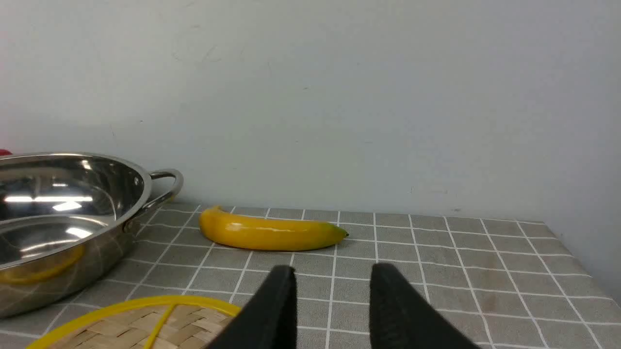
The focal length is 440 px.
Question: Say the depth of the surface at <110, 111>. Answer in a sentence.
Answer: The camera is 58.9cm from the surface at <110, 111>.

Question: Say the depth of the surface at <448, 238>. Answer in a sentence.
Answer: The camera is 55.7cm from the surface at <448, 238>.

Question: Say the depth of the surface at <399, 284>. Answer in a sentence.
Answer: The camera is 10.1cm from the surface at <399, 284>.

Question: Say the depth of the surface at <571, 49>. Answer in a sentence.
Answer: The camera is 51.8cm from the surface at <571, 49>.

